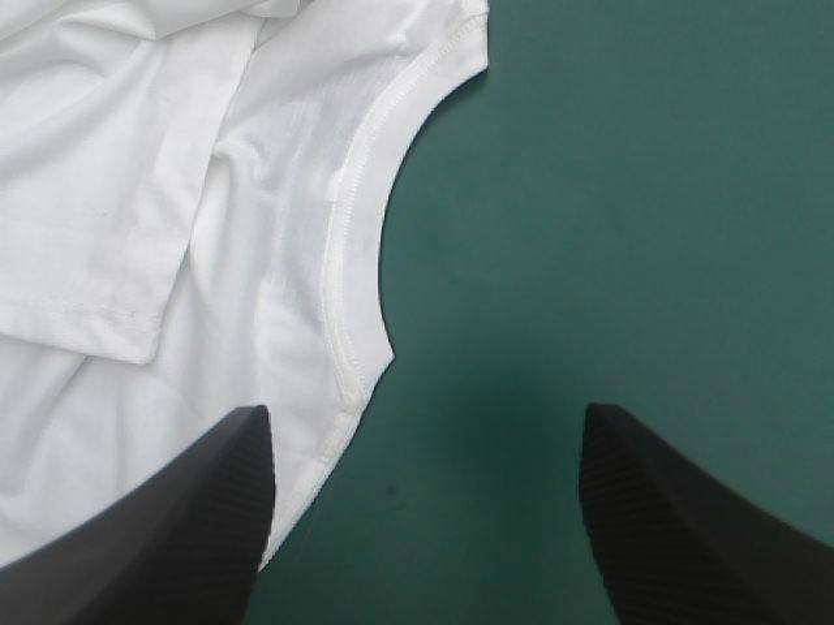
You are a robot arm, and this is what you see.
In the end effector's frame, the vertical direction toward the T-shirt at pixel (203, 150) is up.
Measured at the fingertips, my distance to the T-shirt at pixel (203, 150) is 23.9 cm.
